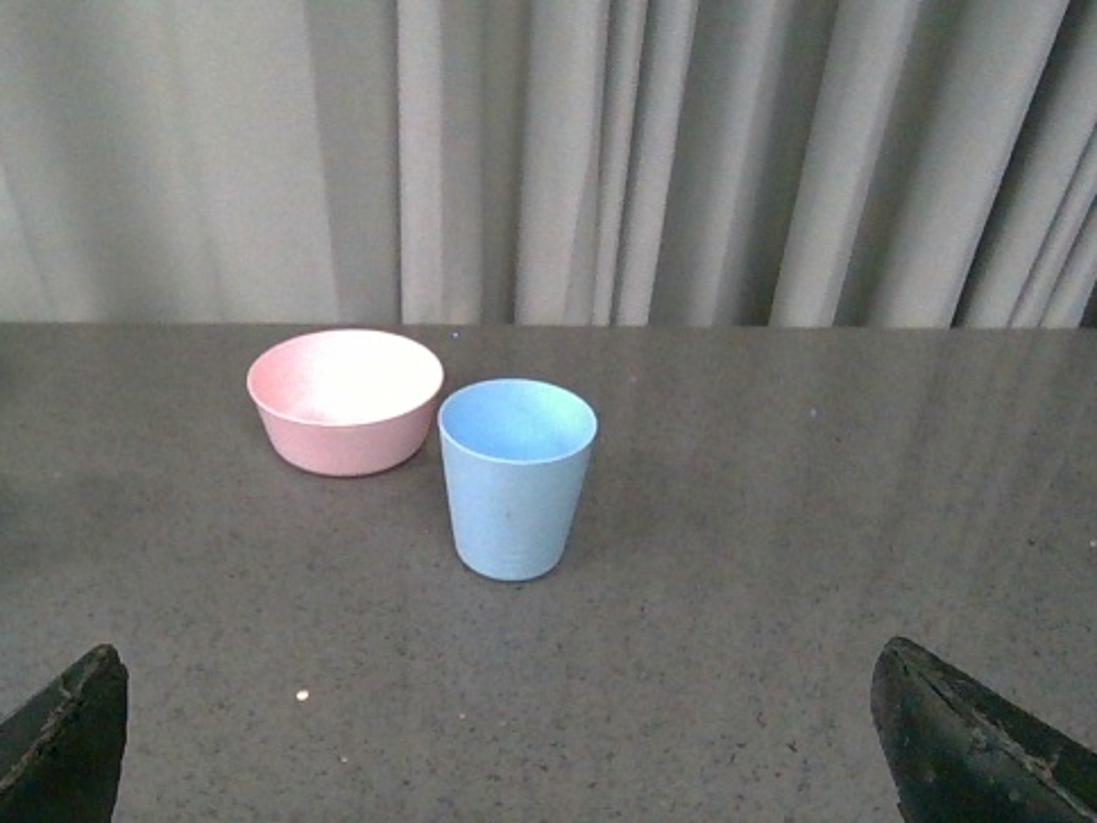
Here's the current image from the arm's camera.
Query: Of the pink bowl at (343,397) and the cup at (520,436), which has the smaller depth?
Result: the cup
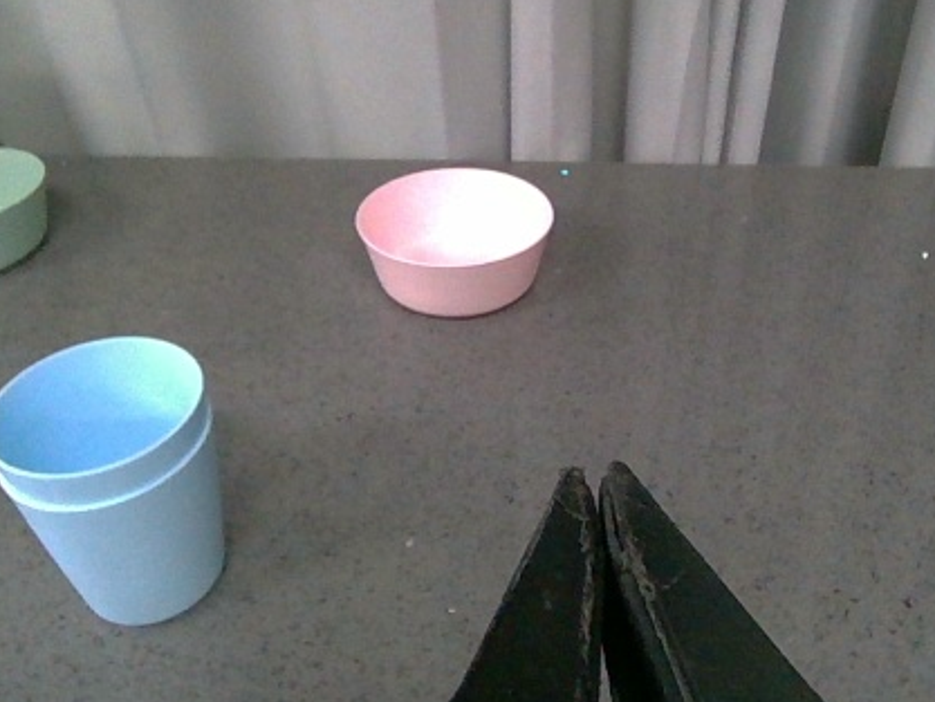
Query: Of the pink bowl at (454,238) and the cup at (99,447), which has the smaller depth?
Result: the cup
